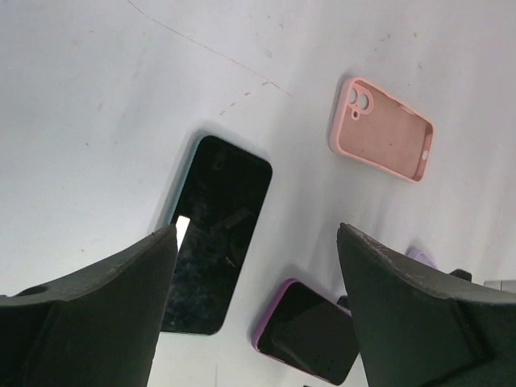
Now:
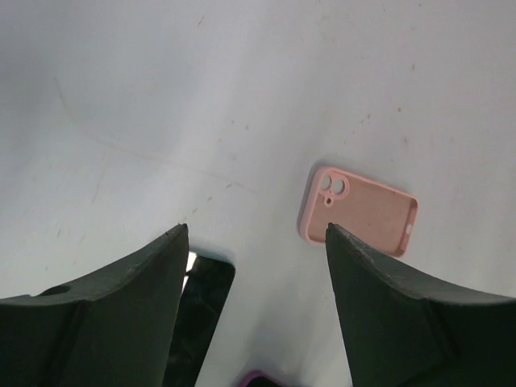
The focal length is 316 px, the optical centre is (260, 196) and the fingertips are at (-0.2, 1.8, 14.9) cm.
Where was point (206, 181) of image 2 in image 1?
[244, 75]
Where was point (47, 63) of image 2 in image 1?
out of view
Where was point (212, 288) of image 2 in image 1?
[250, 187]
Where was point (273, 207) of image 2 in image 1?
[306, 113]
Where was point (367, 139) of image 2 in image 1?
[387, 58]
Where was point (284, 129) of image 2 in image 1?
[314, 34]
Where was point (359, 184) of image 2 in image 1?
[381, 101]
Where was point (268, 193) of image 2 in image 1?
[301, 97]
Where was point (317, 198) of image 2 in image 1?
[345, 111]
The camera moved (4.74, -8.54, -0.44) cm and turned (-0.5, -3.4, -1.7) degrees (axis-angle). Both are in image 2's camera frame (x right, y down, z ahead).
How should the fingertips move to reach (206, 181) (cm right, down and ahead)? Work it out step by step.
In image 1: (244, 75)
Lens distortion: small
Corrected for the turn = (244, 75) rotated by (0.5, 3.4, 1.7) degrees = (266, 72)
Disparity in y = 72 - 181 = -109 px
Pixels from centre = 72 - 196 = -124 px
Depth = (focal length * move down - pixels from centre * move ahead) / disparity = (316 * (-8.54) - (-124) * (-0.44)) / (-109) = (-2698.64 - 54.56) / (-109) = -2753.2 / (-109) = 25.3 cm
Right of the camera = (x - centre x) * depth / focal length = (206 - 260) * 25.3 / 316 = -4.3 cm
Down from the camera = (y - centre y) * depth / focal length = (181 - 196) * 25.3 / 316 = -1.2 cm
Offset = (right, down, depth) - fingertips = (-4.3, -1.2, 25.3) - (-0.2, 1.8, 14.9) = (-4.1, -3.0, 10.4) cm
Between the fingers? no
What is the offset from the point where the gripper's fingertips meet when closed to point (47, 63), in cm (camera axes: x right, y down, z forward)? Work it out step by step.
In image 1: out of view, so can't triangulate
Depth: about 19.2 cm
Right of the camera: about -13.1 cm
Down from the camera: about -8.2 cm
Offset = (right, down, depth) - fingertips = (-13.1, -8.2, 19.2) - (-0.2, 1.8, 14.9) = (-12.9, -10.0, 4.3) cm
Between the fingers? no
